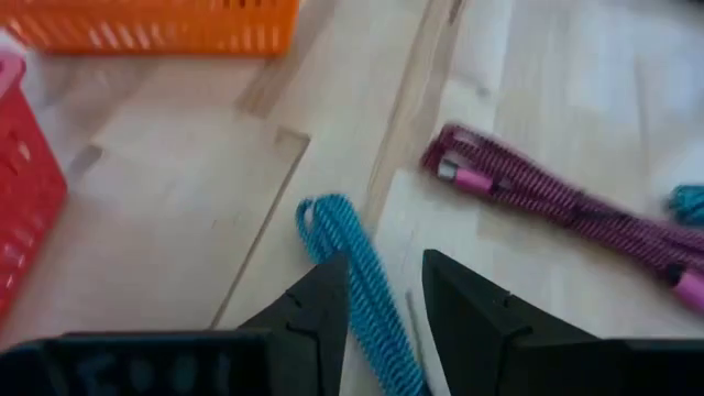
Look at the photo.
**Question:** Tell me which way, left or right, the TCP should go for the orange basket at (154,25).
**Answer:** Left

**Question:** Which way should you move, and how far in each direction, so you point directly at the red basket at (26,198)? [cm]
**Answer:** 11.7 centimetres to the left; 1.7 centimetres up

**Question:** Looking at the wrist camera feed, what's the up/down separation between the orange basket at (154,25) and the gripper's pointing line? [cm]
**Answer:** 7.6 centimetres up

**Question:** What's the remaining forward stroke to the red basket at (26,198)? [cm]
**Answer:** 1.1 centimetres

**Question:** how far away is the orange basket at (154,25) from the camera in this shot
[cm]
**Answer:** 16.5 centimetres

